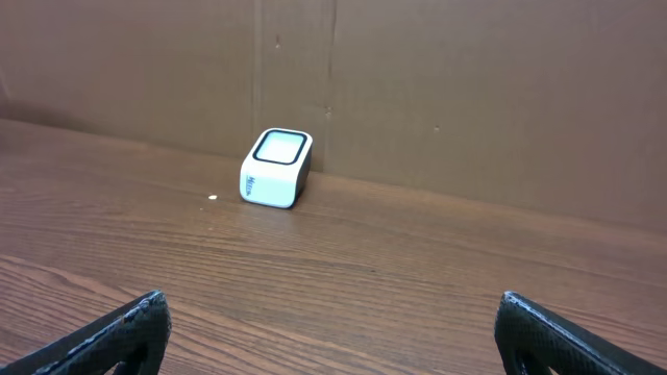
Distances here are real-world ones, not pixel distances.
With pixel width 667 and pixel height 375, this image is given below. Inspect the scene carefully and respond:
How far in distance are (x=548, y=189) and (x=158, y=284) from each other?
60.8 centimetres

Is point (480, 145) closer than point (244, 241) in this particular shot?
No

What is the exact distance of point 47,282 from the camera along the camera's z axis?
0.34 m

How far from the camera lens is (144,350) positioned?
84 mm

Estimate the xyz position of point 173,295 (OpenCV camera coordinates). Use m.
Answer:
(-0.160, 0.111, 0.342)

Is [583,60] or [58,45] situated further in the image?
[58,45]

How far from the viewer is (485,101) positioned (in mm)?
550

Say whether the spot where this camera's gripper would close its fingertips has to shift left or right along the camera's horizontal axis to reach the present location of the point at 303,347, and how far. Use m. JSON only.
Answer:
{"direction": "left", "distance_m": 0.024}

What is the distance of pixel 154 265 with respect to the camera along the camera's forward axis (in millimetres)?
381

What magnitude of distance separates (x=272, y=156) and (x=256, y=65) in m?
0.20

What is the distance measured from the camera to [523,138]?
0.56 m

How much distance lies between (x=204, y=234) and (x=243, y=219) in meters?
0.06

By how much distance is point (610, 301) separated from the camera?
0.39 m

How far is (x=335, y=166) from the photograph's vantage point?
66.0 centimetres

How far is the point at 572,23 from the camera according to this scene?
481 mm

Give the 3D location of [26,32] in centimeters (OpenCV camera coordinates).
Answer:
(-64.8, -32.8, 71.6)

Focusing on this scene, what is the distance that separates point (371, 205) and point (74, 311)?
40.0 centimetres

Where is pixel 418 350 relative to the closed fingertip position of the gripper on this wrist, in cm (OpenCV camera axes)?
(8.0, 11.5, 21.2)

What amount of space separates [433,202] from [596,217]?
28.1 cm

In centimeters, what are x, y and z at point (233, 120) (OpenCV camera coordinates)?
(-19.2, -13.1, 67.4)

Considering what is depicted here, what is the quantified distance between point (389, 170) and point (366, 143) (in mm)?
67

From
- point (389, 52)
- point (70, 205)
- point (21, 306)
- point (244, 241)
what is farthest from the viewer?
point (389, 52)

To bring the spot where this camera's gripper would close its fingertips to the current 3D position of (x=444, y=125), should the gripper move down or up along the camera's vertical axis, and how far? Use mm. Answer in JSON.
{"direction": "up", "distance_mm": 139}

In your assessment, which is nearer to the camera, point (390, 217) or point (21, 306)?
point (21, 306)

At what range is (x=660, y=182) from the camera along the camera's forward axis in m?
0.53

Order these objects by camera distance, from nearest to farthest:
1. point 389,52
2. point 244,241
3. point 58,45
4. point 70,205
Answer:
point 244,241
point 70,205
point 389,52
point 58,45

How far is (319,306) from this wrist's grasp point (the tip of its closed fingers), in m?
0.27
